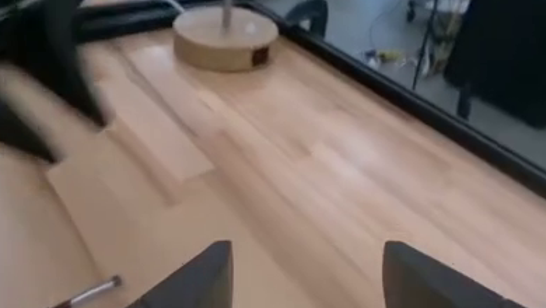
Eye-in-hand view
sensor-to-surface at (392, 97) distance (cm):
56.9
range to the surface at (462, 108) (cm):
231.8
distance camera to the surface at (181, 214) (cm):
37.9
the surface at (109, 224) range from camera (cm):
36.1
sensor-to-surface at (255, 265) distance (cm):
34.4
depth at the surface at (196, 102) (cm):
52.2
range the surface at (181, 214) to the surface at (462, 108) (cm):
221.5
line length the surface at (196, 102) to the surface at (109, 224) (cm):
20.2
